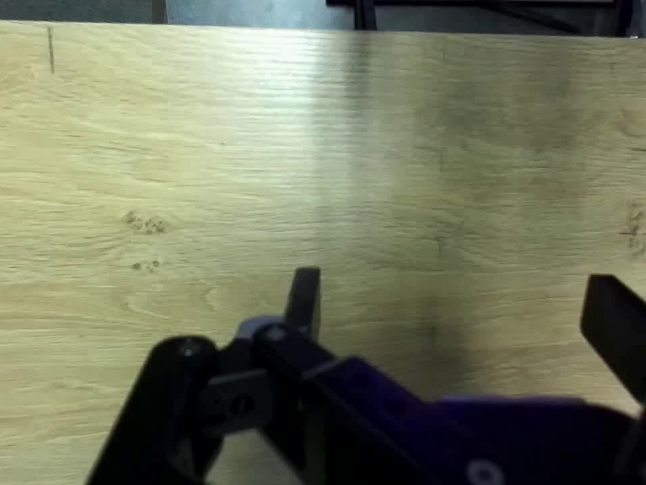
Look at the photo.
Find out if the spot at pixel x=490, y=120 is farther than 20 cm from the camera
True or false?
True.
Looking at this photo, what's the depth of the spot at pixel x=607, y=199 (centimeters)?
33.7 cm.
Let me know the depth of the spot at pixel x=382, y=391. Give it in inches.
3.5 in.
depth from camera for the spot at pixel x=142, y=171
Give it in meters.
0.315 m.
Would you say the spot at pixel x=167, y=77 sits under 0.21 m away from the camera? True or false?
False.
